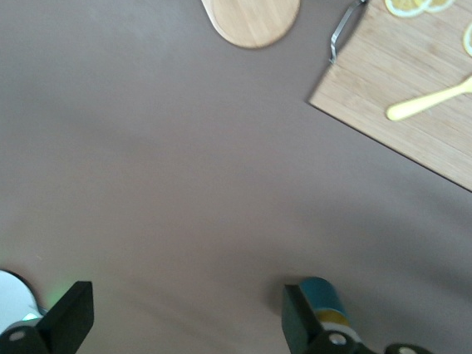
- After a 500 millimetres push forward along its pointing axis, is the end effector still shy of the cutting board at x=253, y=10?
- Nope.
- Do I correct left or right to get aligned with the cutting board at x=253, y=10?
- Right.
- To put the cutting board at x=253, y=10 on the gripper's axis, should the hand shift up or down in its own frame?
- Up.
